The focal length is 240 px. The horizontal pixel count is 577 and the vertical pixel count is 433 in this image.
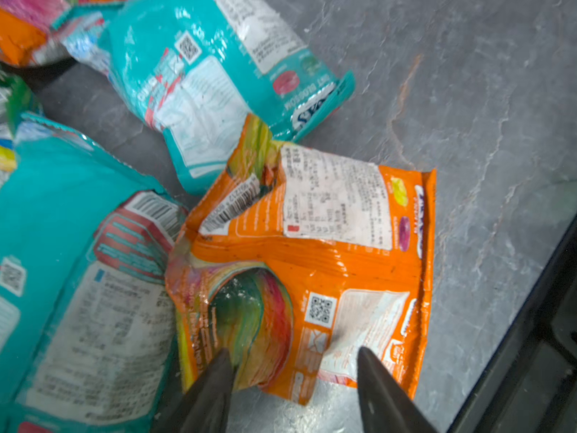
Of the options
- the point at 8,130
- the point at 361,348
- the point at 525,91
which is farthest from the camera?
the point at 525,91

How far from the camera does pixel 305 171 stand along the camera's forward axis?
4.66 inches

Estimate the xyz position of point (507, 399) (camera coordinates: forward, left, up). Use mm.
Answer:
(146, -138, -107)

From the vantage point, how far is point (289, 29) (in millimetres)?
163

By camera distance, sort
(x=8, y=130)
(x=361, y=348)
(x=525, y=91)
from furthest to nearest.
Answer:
1. (x=525, y=91)
2. (x=8, y=130)
3. (x=361, y=348)

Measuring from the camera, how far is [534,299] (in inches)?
6.31

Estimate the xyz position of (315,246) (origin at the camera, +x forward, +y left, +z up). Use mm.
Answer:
(103, -12, -12)

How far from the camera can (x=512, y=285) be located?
0.162m

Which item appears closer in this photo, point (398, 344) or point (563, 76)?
point (398, 344)

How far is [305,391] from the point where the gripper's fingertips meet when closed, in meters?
0.025

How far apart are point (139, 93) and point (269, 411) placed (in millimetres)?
193

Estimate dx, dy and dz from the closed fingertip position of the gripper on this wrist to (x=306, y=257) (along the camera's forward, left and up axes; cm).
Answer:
(1.0, -0.5, 3.6)

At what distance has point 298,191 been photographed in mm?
111

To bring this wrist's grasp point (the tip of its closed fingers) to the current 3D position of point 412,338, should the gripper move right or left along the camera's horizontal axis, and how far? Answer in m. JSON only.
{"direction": "right", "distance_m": 0.074}

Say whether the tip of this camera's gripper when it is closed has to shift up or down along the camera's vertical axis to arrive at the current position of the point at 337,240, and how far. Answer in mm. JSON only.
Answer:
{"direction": "up", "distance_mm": 42}

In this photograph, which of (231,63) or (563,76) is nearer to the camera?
(231,63)

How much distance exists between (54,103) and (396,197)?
0.243 metres

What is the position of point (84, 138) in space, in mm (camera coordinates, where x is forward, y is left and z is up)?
(134, 109, 39)

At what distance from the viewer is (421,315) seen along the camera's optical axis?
0.145 meters

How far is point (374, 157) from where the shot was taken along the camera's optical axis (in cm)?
18.1

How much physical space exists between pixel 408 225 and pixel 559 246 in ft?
0.455

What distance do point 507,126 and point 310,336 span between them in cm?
22.4

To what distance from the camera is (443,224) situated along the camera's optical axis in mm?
171

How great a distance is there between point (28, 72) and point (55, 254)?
0.173 metres

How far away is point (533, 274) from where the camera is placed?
16.5 cm

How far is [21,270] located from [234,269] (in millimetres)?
84

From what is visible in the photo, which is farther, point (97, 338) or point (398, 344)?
point (398, 344)
